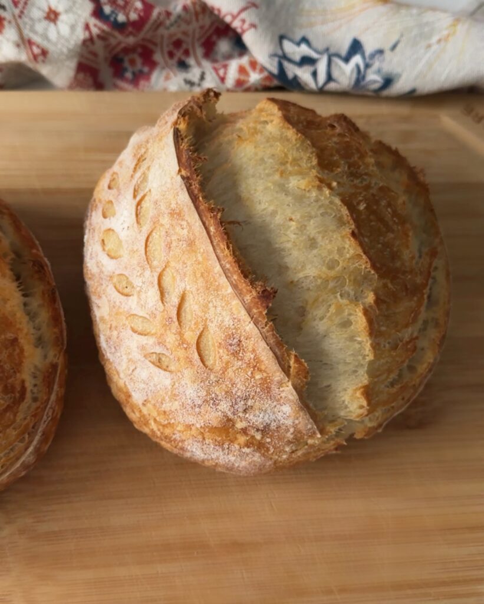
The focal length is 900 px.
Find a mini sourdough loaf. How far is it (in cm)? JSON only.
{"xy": [232, 269], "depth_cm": 41.7}
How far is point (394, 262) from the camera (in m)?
0.440
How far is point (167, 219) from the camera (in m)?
0.431
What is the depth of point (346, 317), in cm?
42.9
